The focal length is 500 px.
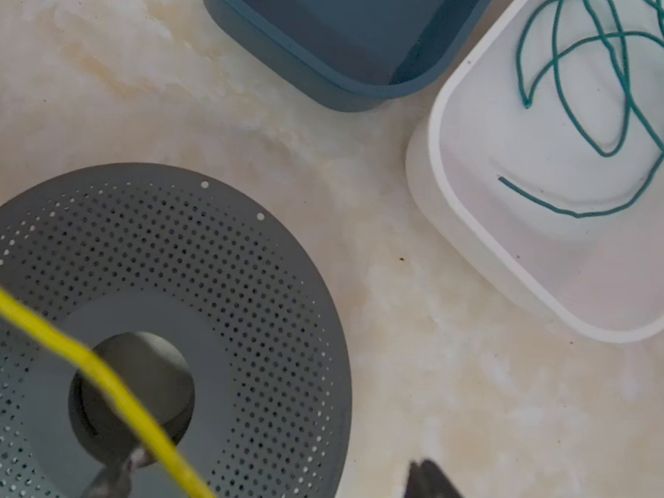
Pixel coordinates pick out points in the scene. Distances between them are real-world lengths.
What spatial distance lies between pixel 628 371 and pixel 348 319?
18.7cm

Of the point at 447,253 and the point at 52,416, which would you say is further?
the point at 447,253

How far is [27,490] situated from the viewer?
0.663ft

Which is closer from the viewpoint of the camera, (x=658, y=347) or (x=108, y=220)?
(x=108, y=220)

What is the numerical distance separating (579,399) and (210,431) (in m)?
0.24

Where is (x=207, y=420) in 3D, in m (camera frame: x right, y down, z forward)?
(-0.057, 0.071, 0.222)

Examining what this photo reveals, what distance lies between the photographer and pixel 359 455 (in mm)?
307

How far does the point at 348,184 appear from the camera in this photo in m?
0.31

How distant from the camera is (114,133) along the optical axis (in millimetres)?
279

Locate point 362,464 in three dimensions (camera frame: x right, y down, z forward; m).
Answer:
(0.015, 0.117, 0.308)

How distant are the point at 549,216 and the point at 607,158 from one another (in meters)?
0.05

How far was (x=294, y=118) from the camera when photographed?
30.7cm

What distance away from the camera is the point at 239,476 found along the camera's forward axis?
22.4 cm

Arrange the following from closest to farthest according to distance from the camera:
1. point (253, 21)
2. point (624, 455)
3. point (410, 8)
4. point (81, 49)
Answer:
point (253, 21) < point (81, 49) < point (410, 8) < point (624, 455)

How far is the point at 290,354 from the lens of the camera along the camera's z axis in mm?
232

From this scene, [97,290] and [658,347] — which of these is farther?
[658,347]

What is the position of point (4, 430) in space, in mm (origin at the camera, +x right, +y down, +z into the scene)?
(-140, 72, 201)

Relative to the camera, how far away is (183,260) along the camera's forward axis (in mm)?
222

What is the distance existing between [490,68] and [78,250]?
274 millimetres

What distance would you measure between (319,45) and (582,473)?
0.978 feet

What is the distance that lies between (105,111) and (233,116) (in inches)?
3.03

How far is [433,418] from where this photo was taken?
12.60 inches

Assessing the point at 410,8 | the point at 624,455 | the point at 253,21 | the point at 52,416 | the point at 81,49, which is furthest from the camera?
the point at 624,455
